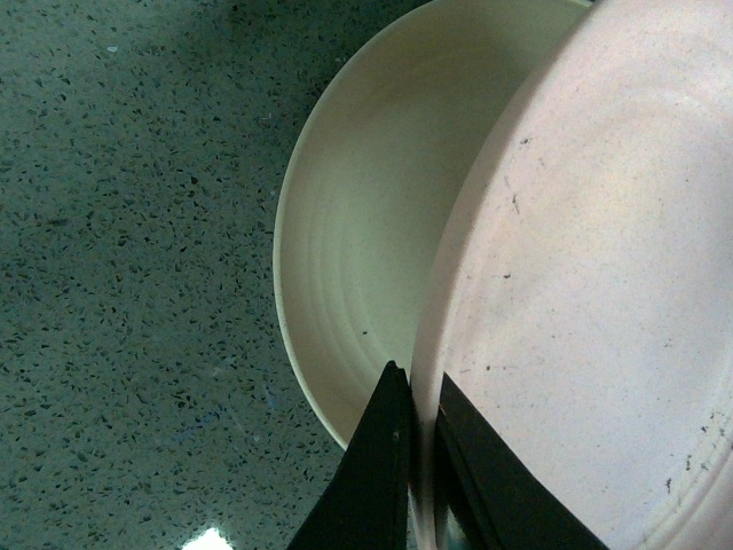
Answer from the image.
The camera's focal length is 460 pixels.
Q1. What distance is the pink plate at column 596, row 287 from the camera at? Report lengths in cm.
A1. 12.5 cm

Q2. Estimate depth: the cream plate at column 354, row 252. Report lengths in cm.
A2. 18.8 cm

